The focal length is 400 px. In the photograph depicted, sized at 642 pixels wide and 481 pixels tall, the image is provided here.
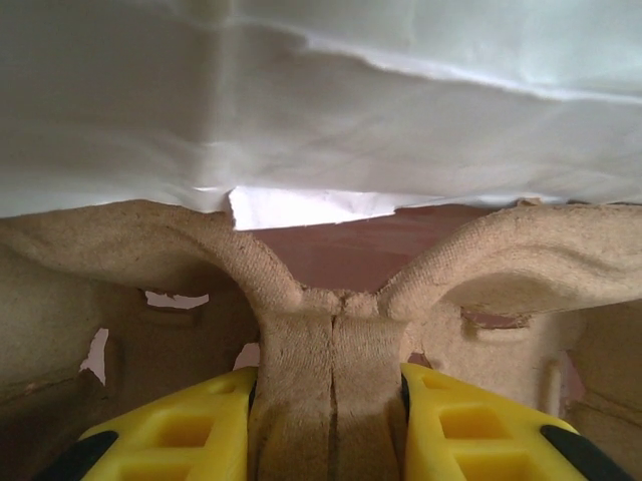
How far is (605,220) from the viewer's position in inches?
3.05

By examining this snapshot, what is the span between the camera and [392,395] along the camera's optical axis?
7.3 cm

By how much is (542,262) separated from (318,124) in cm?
5.2

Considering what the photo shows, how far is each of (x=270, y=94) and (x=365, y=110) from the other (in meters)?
0.015

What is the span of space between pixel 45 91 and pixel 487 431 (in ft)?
0.290

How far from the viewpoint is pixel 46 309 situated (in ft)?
0.316

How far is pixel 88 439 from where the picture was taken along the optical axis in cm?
6.1

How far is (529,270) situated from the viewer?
0.259ft

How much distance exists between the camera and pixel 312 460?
0.221 ft

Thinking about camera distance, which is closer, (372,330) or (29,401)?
(372,330)

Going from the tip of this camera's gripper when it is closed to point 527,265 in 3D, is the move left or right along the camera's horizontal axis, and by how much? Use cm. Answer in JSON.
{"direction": "right", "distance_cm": 3.9}

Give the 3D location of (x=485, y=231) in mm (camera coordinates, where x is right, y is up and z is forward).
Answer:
(30, 1, 72)

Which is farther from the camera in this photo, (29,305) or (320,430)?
(29,305)

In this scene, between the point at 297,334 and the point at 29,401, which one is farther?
the point at 29,401

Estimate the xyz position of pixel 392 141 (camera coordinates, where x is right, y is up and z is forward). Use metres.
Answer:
(0.013, 0.017, 0.069)

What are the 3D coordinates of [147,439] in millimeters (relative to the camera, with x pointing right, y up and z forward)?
(-28, -33, 64)

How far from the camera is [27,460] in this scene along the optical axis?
3.83 inches

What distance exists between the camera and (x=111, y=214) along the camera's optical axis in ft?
0.235

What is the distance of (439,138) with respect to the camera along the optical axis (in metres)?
0.070

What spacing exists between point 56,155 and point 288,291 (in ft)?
0.145

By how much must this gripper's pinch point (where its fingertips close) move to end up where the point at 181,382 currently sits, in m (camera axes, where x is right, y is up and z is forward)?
(-0.040, -0.005, 0.015)

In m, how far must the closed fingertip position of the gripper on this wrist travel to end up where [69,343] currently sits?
0.071

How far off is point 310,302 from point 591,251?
0.056 m

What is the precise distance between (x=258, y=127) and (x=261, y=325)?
1.42 inches
